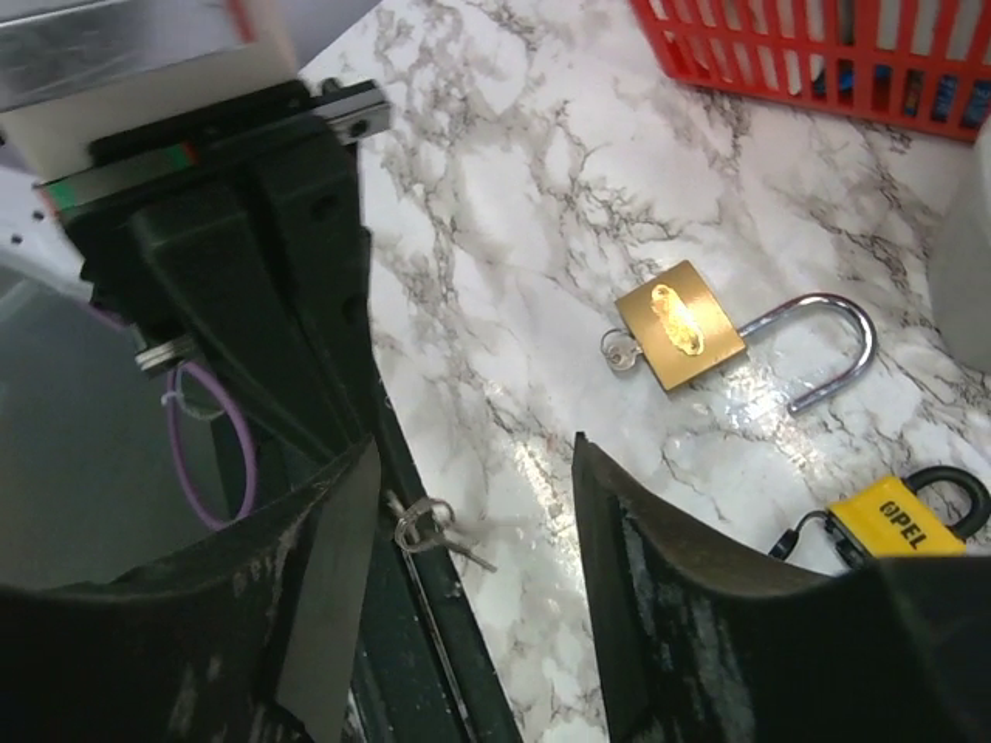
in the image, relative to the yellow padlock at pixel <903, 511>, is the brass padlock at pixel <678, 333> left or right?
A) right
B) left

B

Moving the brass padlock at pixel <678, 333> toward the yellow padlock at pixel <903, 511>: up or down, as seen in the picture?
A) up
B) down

B

